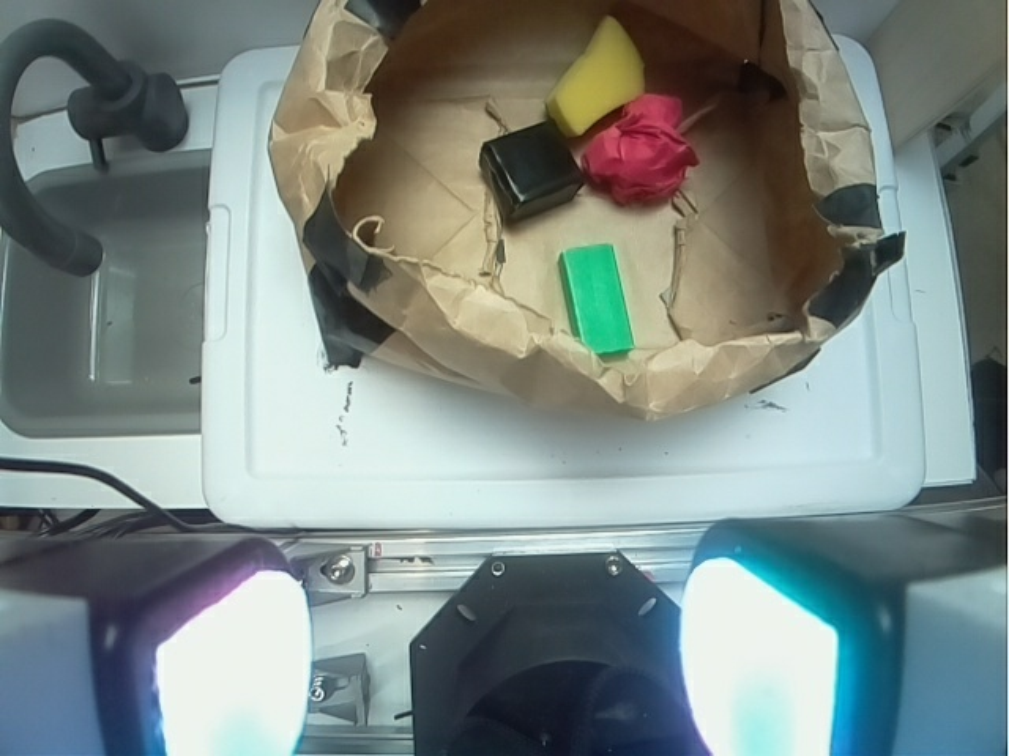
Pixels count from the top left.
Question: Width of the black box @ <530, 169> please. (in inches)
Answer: 1.9in.

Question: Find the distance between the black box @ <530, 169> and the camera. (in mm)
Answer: 279mm.

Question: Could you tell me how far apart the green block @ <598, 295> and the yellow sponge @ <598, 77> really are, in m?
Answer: 0.119m.

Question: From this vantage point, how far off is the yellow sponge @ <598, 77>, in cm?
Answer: 27.7cm.

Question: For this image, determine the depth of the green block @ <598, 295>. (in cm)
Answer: 28.5cm.

